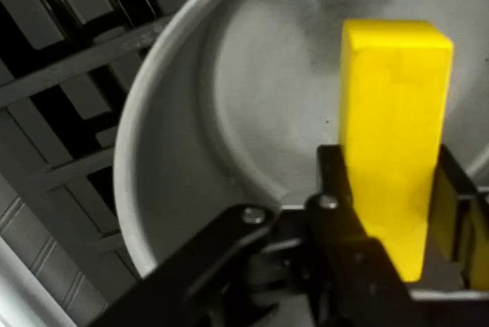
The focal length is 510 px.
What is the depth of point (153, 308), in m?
0.090
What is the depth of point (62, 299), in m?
0.407
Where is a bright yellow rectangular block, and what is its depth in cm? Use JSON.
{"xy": [395, 50], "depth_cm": 14.6}
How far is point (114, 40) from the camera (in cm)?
24.2
